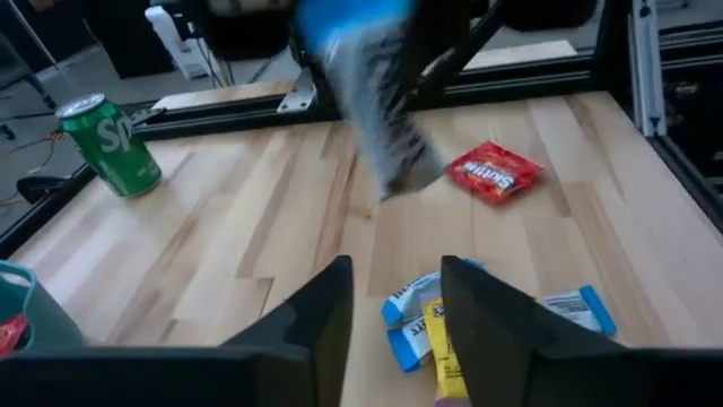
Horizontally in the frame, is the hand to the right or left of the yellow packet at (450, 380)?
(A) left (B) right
A
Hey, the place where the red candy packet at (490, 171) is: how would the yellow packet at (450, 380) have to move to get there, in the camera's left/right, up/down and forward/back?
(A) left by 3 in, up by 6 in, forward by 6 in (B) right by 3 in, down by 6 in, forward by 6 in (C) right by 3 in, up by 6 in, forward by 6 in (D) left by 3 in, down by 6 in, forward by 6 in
C
